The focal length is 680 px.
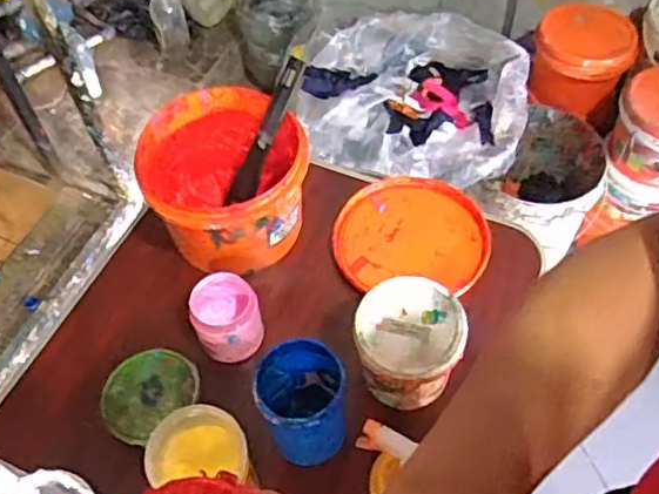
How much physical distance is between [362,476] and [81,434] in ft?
1.206

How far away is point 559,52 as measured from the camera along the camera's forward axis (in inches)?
58.12

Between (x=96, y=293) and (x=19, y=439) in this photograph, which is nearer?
(x=19, y=439)

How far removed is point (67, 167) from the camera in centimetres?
183.2

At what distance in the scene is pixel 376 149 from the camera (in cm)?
153.0

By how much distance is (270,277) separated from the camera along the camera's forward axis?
1.001 metres

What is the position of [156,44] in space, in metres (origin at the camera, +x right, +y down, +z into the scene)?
(-0.518, -0.611, 2.040)

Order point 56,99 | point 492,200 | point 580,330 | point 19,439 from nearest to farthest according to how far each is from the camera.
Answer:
point 580,330
point 19,439
point 492,200
point 56,99

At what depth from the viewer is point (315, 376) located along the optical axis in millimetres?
832

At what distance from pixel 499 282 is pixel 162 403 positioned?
0.471 m

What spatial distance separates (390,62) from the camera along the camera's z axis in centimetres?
159.5

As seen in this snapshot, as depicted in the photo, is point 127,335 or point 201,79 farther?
point 201,79

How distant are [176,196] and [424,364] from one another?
18.50 inches

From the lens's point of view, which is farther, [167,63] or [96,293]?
[167,63]

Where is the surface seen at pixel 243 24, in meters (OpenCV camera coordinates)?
(-0.248, -0.648, 1.963)

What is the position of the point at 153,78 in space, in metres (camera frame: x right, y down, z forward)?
(-0.510, -0.491, 1.973)

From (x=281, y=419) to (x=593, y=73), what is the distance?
44.92 inches

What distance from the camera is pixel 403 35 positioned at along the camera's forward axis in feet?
5.250

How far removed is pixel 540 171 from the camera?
66.86 inches

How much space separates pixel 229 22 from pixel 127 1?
1.039 feet

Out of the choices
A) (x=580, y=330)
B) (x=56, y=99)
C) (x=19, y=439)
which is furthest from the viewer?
(x=56, y=99)

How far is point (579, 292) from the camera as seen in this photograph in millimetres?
387

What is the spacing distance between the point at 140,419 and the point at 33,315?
3.124ft
